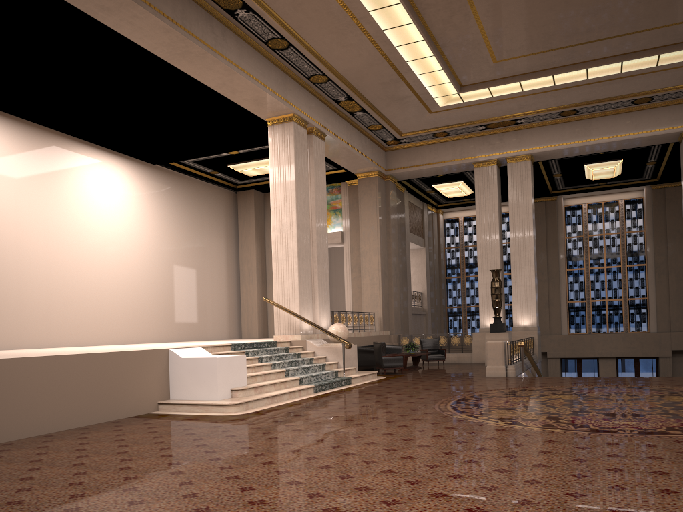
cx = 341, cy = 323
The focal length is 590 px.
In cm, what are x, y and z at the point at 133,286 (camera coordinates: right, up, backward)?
(-595, 106, -1677)

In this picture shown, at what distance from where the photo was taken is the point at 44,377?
287 inches

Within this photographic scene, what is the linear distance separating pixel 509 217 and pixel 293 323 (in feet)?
27.3

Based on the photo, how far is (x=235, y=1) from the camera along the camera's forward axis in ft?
35.1

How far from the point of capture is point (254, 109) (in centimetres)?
1362

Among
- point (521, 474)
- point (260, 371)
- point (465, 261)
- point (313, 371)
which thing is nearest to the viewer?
point (521, 474)

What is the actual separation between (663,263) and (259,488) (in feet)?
73.8

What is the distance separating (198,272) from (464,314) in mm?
12254

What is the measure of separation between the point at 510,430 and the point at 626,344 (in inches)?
731

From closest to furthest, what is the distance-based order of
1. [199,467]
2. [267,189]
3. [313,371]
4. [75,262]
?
1. [199,467]
2. [313,371]
3. [75,262]
4. [267,189]

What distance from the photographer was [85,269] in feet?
50.0

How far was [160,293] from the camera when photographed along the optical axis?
1781 cm

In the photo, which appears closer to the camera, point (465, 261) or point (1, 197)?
point (1, 197)

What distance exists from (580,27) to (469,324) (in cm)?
1501

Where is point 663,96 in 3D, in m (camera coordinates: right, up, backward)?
(8.75, 6.16, -15.94)

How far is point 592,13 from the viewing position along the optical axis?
11.9 metres

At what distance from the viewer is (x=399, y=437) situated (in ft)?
20.7

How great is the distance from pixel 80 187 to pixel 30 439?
10.1m

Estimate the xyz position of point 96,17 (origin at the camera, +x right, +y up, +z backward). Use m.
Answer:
(-3.95, 4.94, -9.47)

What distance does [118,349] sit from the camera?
9727 mm

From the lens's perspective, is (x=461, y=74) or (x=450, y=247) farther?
(x=450, y=247)

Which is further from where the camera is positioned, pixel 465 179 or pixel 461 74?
pixel 465 179

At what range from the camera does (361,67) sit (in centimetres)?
1375
